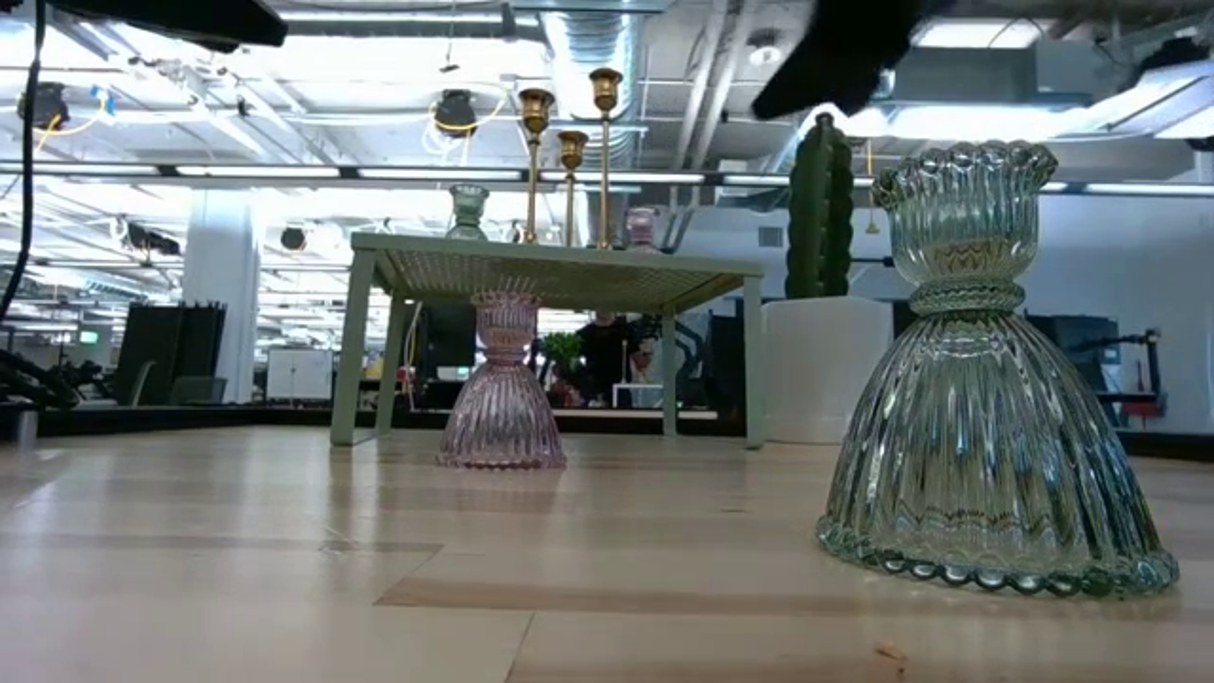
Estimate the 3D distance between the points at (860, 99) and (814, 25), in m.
0.09
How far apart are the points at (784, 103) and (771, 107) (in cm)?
0.8
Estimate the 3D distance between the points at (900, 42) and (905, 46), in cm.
0.4
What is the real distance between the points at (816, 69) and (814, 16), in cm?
2.9
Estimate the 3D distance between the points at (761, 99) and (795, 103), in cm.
2.2
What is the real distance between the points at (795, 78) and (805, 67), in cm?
0.8
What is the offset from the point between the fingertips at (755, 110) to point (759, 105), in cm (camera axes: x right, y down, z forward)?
0.1, -0.2, -0.5
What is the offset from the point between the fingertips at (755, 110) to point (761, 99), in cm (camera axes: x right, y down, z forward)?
0.2, -0.5, -0.6
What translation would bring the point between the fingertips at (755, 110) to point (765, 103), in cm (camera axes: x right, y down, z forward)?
0.4, -0.2, -0.6
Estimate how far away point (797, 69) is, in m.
0.38
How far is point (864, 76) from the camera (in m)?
0.39
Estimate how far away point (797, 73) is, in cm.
37.8
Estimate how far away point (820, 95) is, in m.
0.39
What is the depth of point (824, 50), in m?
0.37
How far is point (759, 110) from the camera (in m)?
0.39
